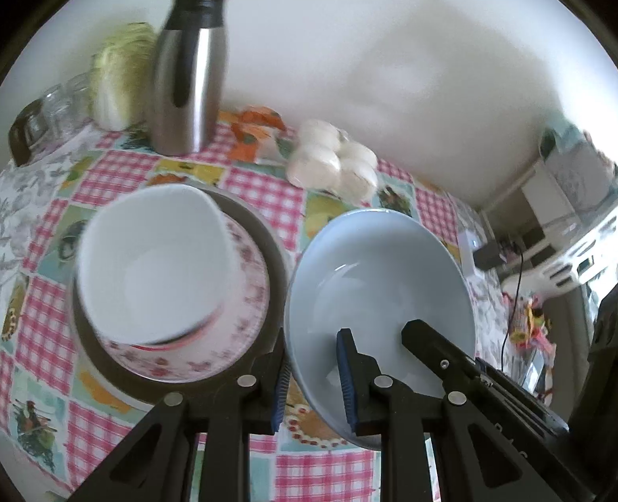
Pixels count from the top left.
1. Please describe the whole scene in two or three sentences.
A table covered with a pink checked and illustrated cloth holds a round metal tray with stacked dishes, a metal flask, a pale green leafy vegetable, clear glassware and several small white rounded objects. Black gripper parts reach in from the lower edge of the view and hold a pale, glossy bowl tilted on its side. A white wall stands behind the table, and assorted items are visible off to the right.
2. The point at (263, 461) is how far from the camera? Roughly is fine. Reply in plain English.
The point at (263, 461) appears at a camera distance of 18 cm.
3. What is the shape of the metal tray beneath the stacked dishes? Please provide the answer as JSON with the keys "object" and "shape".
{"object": "metal tray", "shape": "round"}
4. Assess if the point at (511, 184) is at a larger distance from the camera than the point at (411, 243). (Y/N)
Y.
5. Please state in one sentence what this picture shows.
The picture shows a robotic gripper holding a pale bowl above a patterned tablecloth, beside a stack of dishes on a metal tray.
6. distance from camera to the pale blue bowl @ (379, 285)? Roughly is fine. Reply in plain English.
Looking through the camera, the pale blue bowl @ (379, 285) is about 14 cm away.
